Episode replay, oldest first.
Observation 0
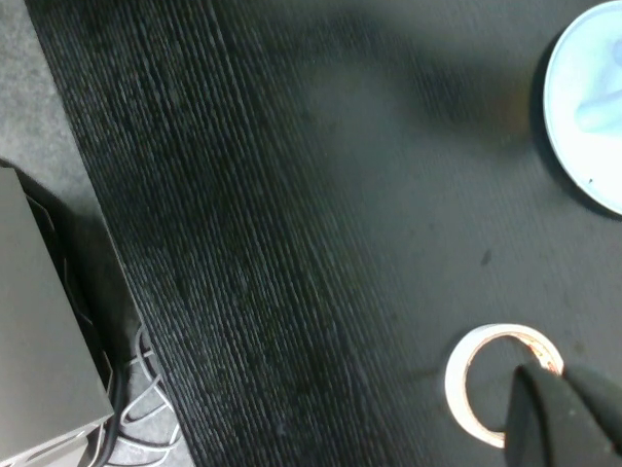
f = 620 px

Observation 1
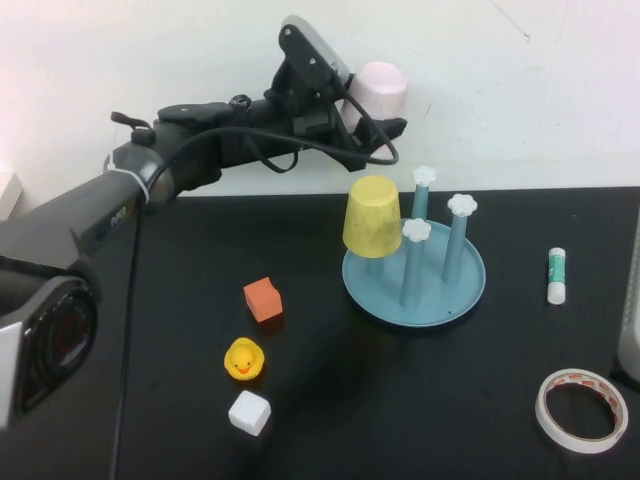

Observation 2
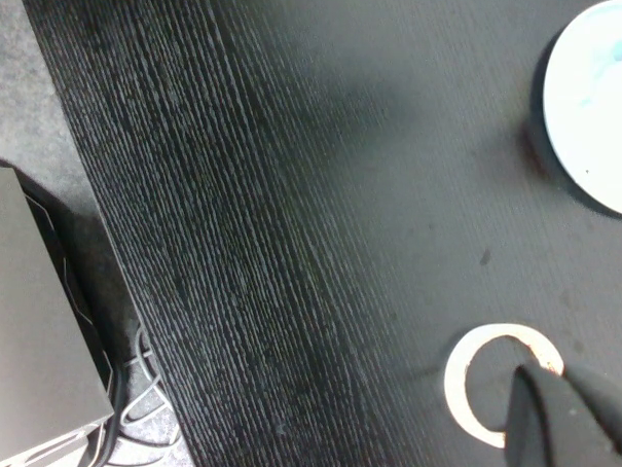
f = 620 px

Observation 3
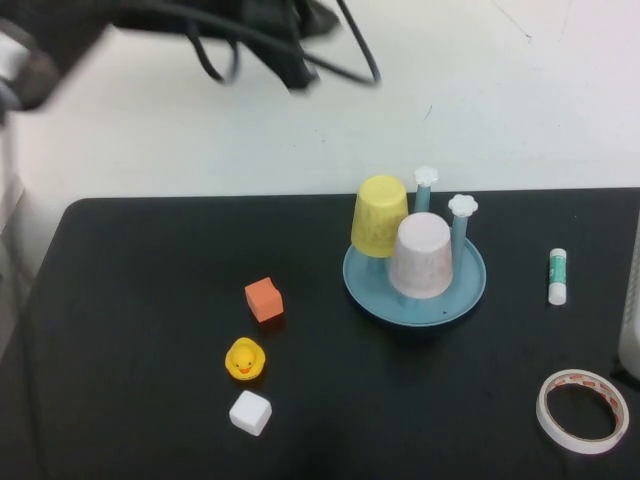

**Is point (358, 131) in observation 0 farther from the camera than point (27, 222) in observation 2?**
no

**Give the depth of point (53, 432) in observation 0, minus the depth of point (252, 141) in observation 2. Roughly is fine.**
54 cm

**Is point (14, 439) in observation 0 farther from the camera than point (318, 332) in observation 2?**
yes

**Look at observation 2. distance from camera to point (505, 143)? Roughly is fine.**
about 50 cm

